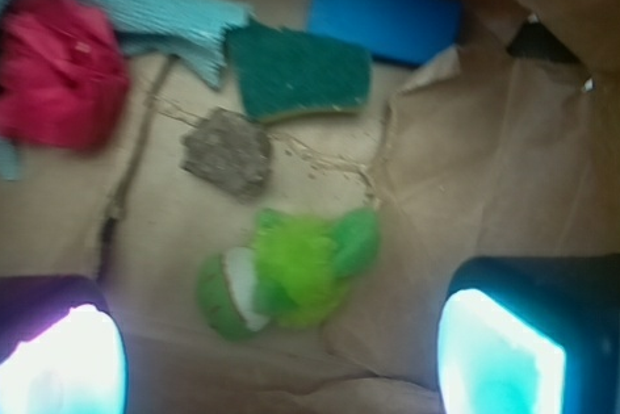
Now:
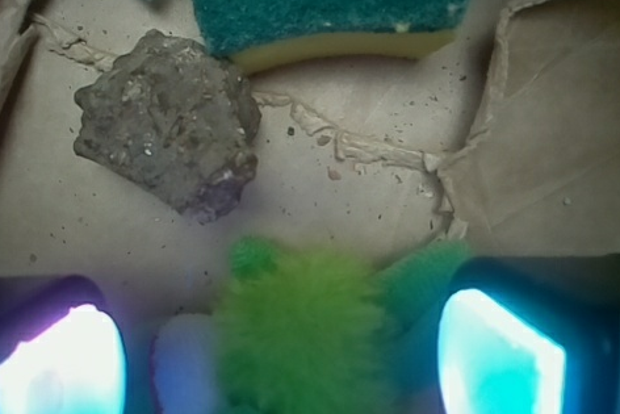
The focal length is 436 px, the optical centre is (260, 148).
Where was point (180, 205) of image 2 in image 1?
[235, 192]
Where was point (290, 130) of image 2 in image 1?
[287, 152]
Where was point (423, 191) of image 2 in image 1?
[359, 183]
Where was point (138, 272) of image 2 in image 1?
[210, 228]
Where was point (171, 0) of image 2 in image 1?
[224, 86]
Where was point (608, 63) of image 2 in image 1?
[462, 113]
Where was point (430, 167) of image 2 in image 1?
[362, 171]
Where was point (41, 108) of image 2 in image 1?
[157, 143]
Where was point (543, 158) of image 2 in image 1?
[423, 165]
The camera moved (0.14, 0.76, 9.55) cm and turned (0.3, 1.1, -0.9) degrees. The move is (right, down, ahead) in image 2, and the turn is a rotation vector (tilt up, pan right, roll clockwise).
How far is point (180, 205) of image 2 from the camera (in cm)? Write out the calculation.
Match in image 1: (235, 192)
Lens distortion: small
Without the rotation = (235, 192) rotated by (-0.3, -1.1, 0.9) degrees = (226, 194)
Parallax in x = 226 - 180 = 46 px
Pixels from centre = 226 - 260 = -34 px
Depth = (focal length * move right - pixels from centre * move ahead) / parallax = (436 * 0.14 - (-34) * 9.55) / 46 = (61.04 - (-324.7)) / 46 = 385.74 / 46 = 8.4 cm
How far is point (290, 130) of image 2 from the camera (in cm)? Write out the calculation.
Match in image 1: (287, 152)
Lens distortion: small
Without the rotation = (287, 152) rotated by (-0.3, -1.1, 0.9) degrees = (279, 155)
Parallax in y = 155 - 130 = 25 px
Pixels from centre = 155 - 148 = 7 px
Depth = (focal length * move down - pixels from centre * move ahead) / parallax = (436 * 0.76 - 7 * 9.55) / 25 = (331.36 - 66.85) / 25 = 264.51 / 25 = 10.6 cm
